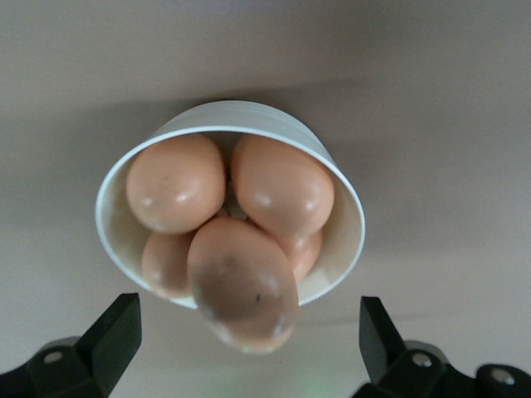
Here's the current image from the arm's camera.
| true width of the topmost egg | 4.0 centimeters. |
| the topmost egg estimated length | 5.8 centimeters. |
| viewer distance to the topmost egg | 14.3 centimeters. |
